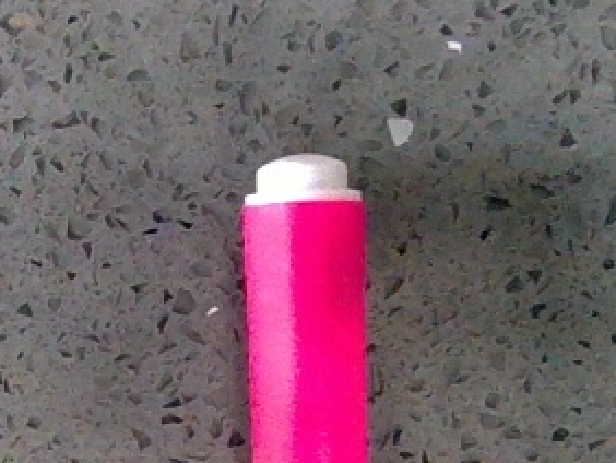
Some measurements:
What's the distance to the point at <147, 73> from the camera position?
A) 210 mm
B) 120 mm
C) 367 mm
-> B)
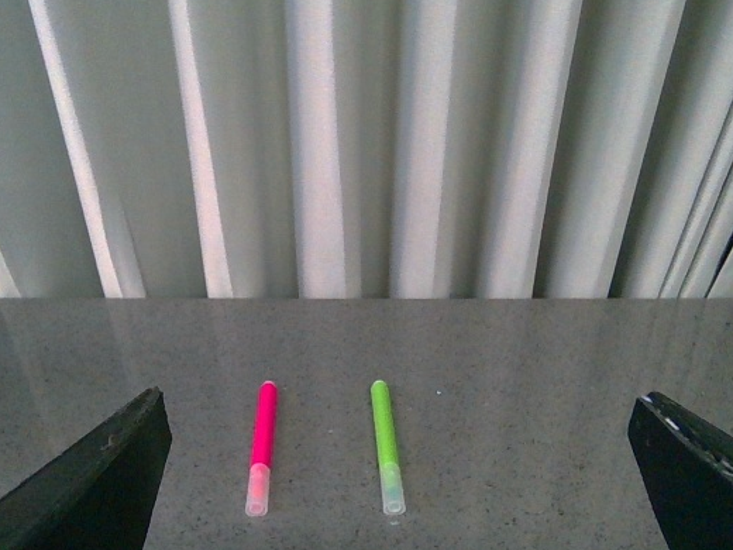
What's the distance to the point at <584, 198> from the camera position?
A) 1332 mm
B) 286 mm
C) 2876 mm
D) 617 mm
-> D)
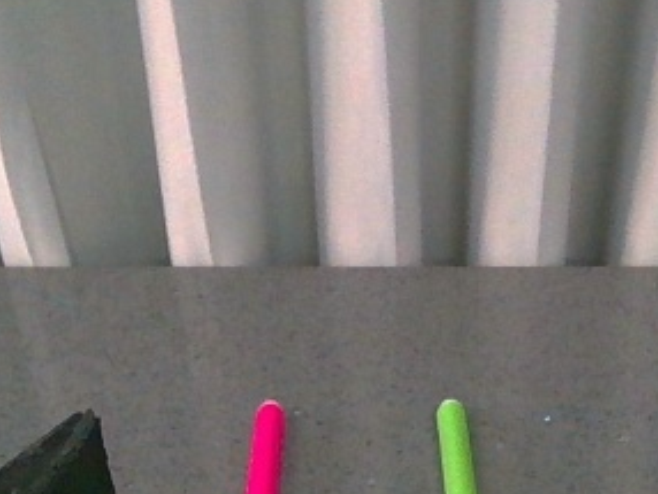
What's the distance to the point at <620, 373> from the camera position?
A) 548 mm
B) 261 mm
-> A)
